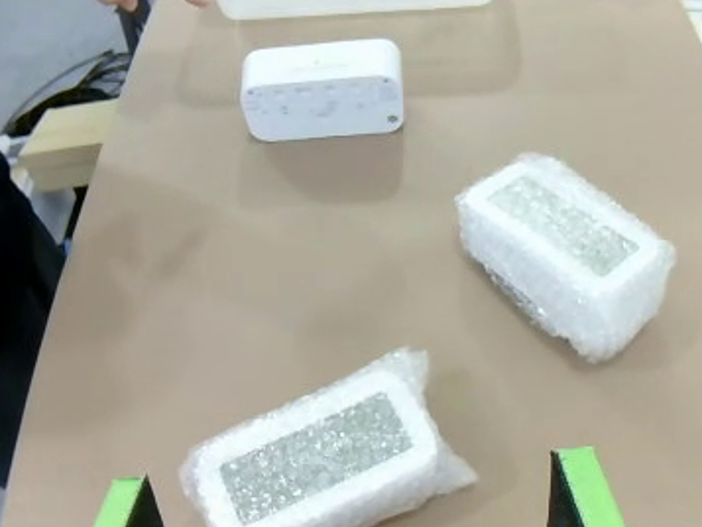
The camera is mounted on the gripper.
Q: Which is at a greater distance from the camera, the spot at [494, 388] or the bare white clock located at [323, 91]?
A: the bare white clock located at [323, 91]
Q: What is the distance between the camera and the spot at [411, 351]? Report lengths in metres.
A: 0.500 metres
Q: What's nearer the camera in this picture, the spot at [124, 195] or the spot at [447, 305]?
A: the spot at [447, 305]
